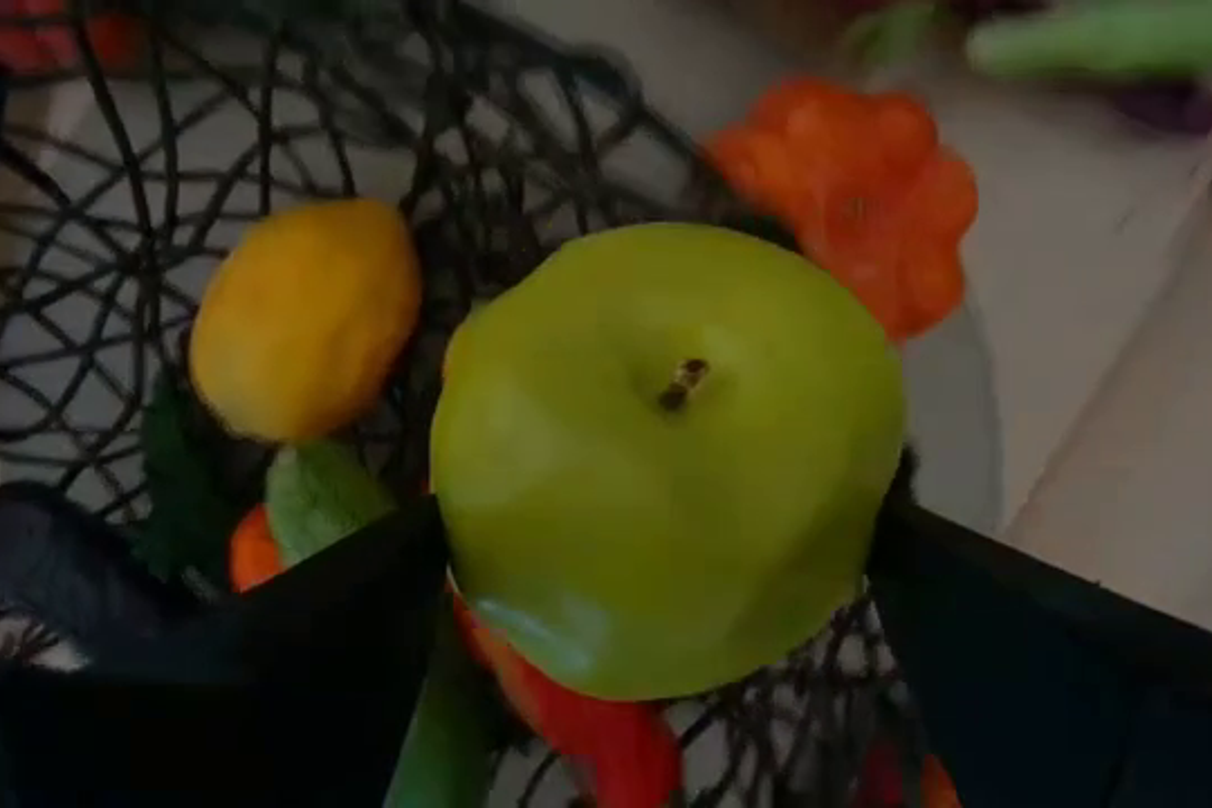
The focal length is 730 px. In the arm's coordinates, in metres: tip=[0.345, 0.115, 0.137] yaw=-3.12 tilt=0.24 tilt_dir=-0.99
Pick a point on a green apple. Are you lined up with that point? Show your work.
Green apple: at (665, 452)
Going straight down, the gripper lands at: (669, 537)
Offset right in the picture ≈ 0.000 m
Offset up in the picture ≈ 0.017 m
Picture right, in the arm's axes = (cos(yaw), sin(yaw)) = (cos(-3.12), sin(-3.12)) = (-1.000, -0.022)
Picture up, in the arm's axes = (-sin(yaw), cos(yaw)) = (0.022, -1.000)
Move = offset right × picture right + offset up × picture up = 0.000 × (-1.000, -0.022) + 0.017 × (0.022, -1.000) = (0.000, -0.017) m
New position = tip + move = (0.345, 0.115) + (0.000, -0.017) = (0.345, 0.098) m
Length of the move = √(0.000² + (-0.017)²) = 0.017 m
Lined up (within 0.02 m)? 0.017 < 0.02, so yes
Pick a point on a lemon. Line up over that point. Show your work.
Lemon: at (301, 317)
Going straight down, the gripper lands at: (669, 537)
Offset right in the picture ≈ -0.104 m
Offset up in the picture ≈ 0.032 m
Picture right, in the arm's axes = (cos(yaw), sin(yaw)) = (cos(-3.12), sin(-3.12)) = (-1.000, -0.022)
Picture up, in the arm's axes = (-sin(yaw), cos(yaw)) = (0.022, -1.000)
Move = offset right × picture right + offset up × picture up = -0.104 × (-1.000, -0.022) + 0.032 × (0.022, -1.000) = (0.105, -0.030) m
New position = tip + move = (0.345, 0.115) + (0.105, -0.030) = (0.450, 0.085) m
Length of the move = √(0.105² + (-0.030)²) = 0.109 m
Lined up to begin with (within 0.02 m)? 0.109 ≥ 0.02, so no
